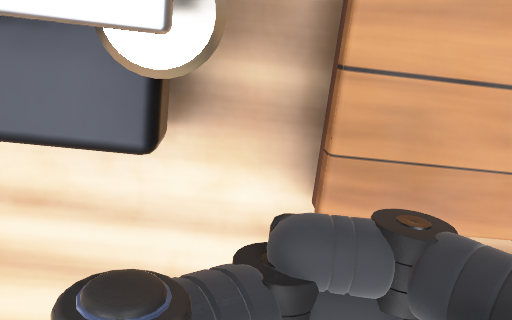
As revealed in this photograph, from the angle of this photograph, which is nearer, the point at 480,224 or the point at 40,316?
the point at 480,224

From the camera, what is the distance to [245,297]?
101 mm

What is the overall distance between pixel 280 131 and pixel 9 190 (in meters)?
0.168

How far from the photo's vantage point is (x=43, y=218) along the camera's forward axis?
10.92 inches

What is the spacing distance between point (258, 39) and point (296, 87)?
1.39 inches

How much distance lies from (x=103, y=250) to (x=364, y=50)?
0.198m

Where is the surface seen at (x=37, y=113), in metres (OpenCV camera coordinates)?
(-0.096, -0.020, 0.196)

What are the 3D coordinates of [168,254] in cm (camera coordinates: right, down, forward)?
(-5.6, 6.1, 28.8)

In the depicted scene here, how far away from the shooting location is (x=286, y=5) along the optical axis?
25.1 centimetres

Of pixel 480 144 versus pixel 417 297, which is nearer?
pixel 417 297

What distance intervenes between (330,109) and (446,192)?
0.077 m

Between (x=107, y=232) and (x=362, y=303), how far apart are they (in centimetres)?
20.9

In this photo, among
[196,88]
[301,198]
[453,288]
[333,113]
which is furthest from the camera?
[301,198]

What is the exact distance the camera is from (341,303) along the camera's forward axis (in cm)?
11.0

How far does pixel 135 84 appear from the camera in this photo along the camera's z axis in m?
0.195

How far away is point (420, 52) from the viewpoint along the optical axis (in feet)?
0.726

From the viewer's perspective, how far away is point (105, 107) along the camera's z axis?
19.7 centimetres

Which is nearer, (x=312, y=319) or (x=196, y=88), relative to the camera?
(x=312, y=319)

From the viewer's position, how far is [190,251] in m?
0.289

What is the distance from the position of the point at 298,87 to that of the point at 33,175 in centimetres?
16.8

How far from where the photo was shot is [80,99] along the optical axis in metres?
0.195

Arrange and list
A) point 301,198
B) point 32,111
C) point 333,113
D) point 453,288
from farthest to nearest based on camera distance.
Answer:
point 301,198, point 333,113, point 32,111, point 453,288

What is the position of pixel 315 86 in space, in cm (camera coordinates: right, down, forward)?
(3.5, -4.3, 26.4)
